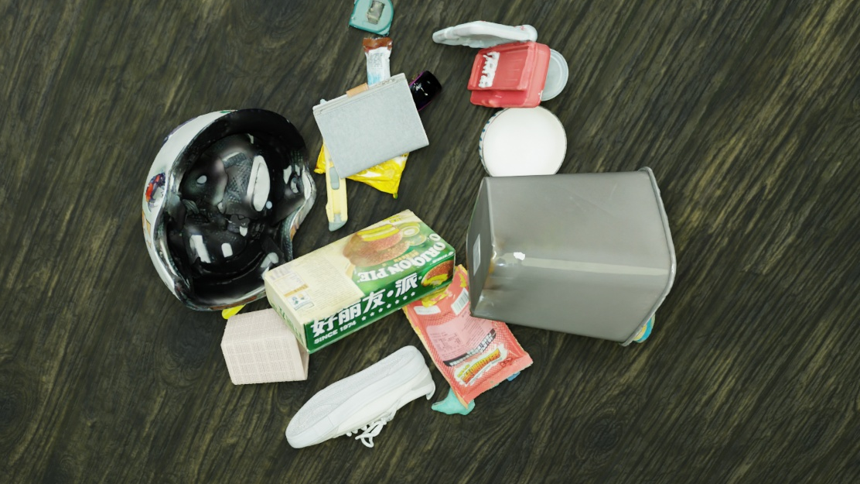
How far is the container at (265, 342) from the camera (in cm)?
104.6
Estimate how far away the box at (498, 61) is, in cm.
88.5
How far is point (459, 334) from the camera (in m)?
1.016
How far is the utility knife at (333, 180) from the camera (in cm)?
97.6
